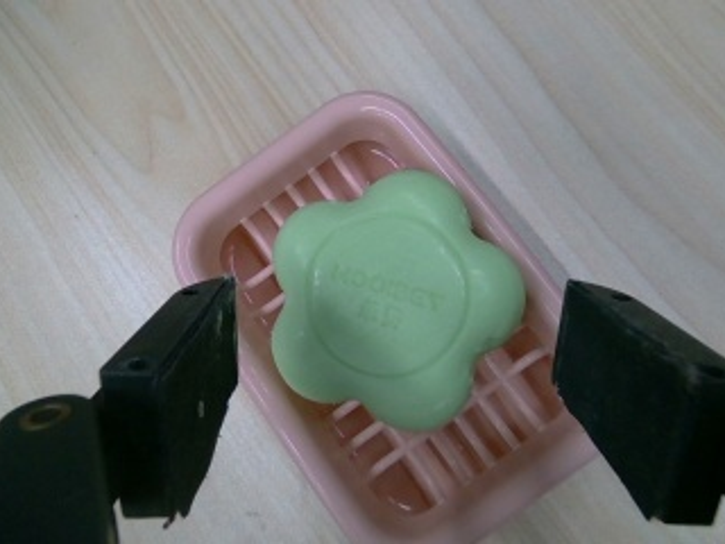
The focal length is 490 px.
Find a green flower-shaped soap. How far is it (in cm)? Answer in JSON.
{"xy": [406, 293], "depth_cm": 11.7}
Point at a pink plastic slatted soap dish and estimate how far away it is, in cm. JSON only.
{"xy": [411, 486], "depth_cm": 14.3}
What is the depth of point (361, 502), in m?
0.13
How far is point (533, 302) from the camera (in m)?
0.13
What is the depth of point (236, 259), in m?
0.15
